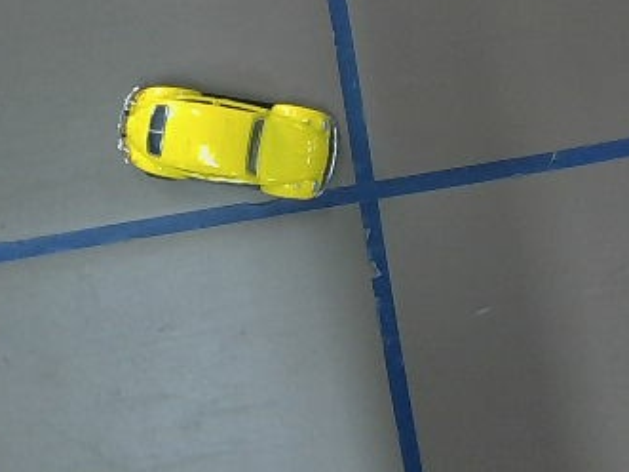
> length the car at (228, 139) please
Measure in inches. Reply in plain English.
It's about 5 in long.
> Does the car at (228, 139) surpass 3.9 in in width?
no
